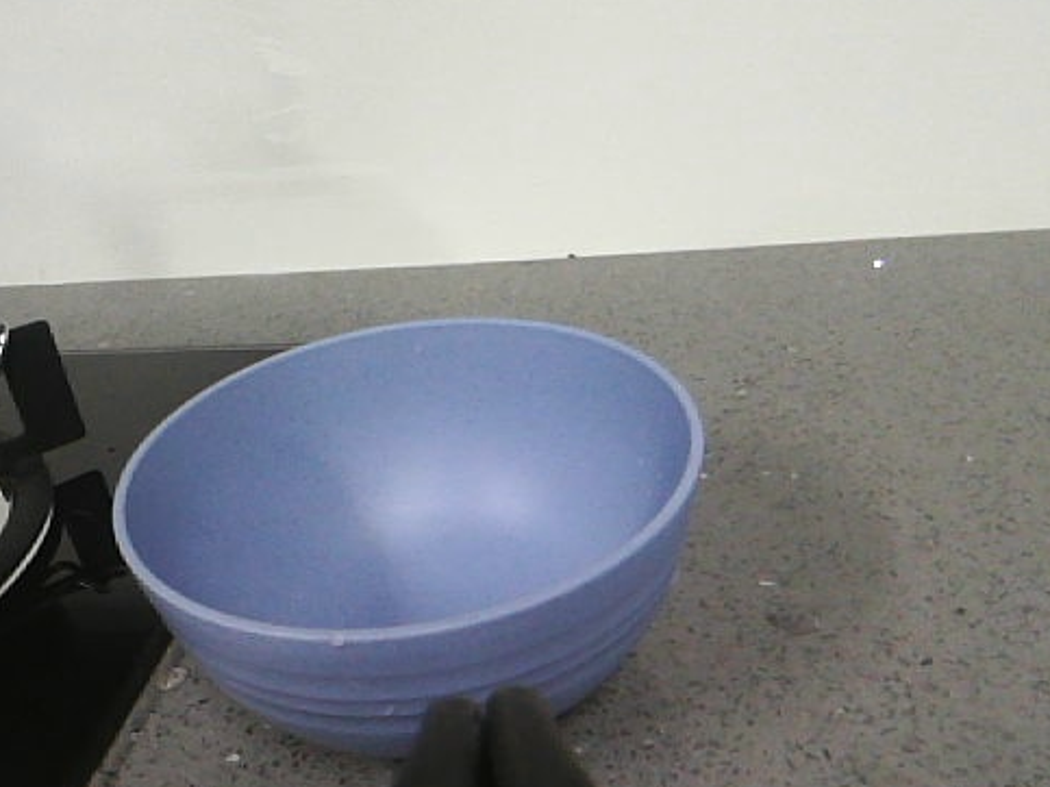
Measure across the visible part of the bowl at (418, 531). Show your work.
True size ≈ 12.9 cm
Edge pixels: (150, 601), (704, 457)
Apparent size = sqrt((704 - 150)^2 + (601 - 457)^2) = 572 px
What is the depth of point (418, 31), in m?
0.518
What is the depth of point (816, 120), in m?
0.526
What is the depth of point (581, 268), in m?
0.536
